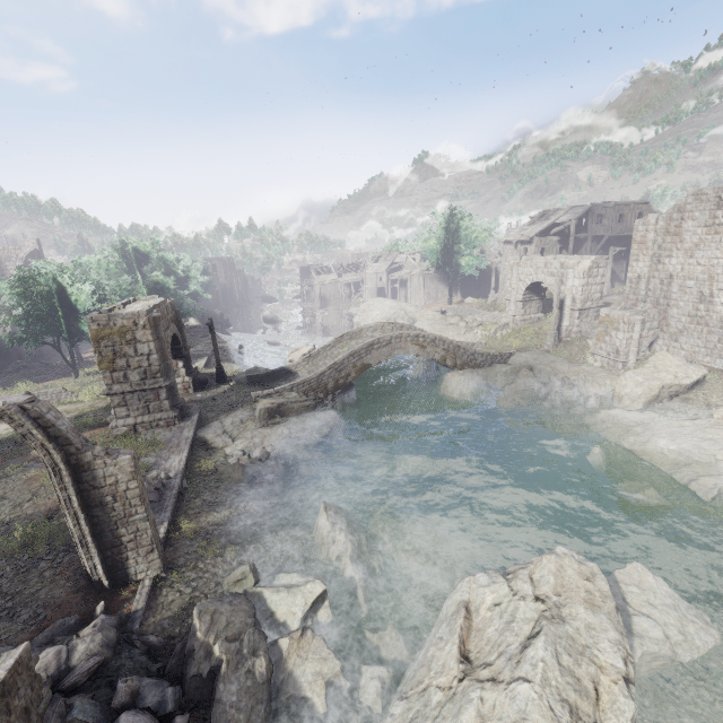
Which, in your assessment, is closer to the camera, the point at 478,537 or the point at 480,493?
the point at 478,537

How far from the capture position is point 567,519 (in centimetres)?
1399

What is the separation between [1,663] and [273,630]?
5257mm

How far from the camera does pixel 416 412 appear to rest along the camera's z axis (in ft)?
78.6

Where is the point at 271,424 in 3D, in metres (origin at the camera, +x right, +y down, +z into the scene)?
(-5.08, 3.55, 20.45)

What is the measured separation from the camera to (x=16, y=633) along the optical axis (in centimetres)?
821

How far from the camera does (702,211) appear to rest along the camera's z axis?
1997cm

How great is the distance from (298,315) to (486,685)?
7308 cm

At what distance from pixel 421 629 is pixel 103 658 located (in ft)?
24.9

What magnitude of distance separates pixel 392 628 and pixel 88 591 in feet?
26.2

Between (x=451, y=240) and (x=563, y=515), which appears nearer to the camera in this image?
(x=563, y=515)

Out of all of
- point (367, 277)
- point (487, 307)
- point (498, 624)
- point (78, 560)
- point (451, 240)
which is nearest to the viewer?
point (498, 624)

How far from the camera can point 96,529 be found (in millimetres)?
9133

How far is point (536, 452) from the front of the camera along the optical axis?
18.2 meters

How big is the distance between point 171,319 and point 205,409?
5.89 m

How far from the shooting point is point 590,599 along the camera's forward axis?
7.33 meters

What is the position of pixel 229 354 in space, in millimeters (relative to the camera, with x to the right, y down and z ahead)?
(-14312, -799, 39312)

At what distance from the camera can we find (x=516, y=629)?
23.2 ft

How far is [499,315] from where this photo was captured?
38.0 metres

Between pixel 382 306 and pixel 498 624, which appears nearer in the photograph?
pixel 498 624

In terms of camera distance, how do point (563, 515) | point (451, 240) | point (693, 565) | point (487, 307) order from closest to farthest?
1. point (693, 565)
2. point (563, 515)
3. point (487, 307)
4. point (451, 240)

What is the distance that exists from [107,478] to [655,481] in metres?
19.5

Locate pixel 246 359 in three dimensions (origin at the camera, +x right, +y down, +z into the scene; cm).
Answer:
(-1196, -18, 3772)
